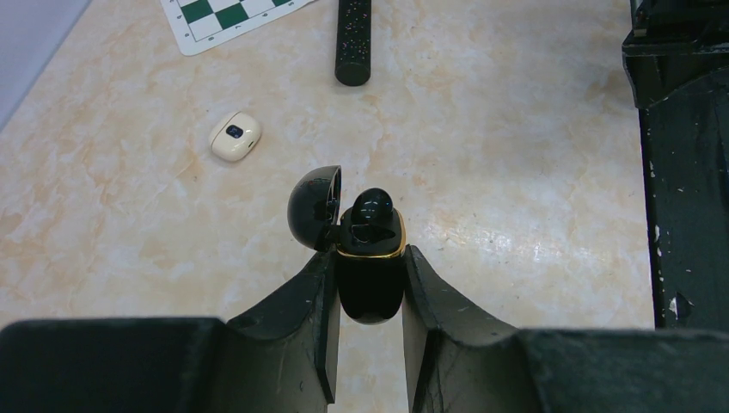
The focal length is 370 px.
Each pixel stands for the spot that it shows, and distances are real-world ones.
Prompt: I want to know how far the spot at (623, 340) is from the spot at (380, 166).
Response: 0.35 m

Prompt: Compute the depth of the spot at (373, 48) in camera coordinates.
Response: 0.44 m

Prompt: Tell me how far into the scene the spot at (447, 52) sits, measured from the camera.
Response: 0.43 m

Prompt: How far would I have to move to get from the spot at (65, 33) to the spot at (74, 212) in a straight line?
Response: 0.29 m

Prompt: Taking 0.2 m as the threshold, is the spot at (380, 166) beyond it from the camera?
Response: yes

